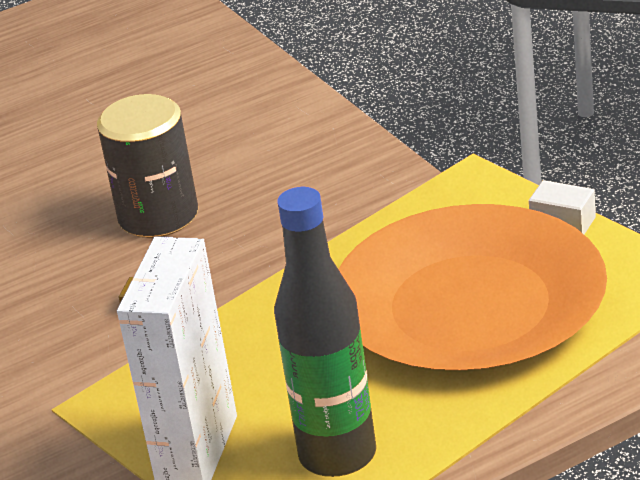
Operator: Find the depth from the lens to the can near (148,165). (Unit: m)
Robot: ~1.7 m
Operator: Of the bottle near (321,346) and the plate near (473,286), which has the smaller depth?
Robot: the bottle
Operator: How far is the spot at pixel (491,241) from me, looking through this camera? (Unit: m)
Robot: ~1.7 m
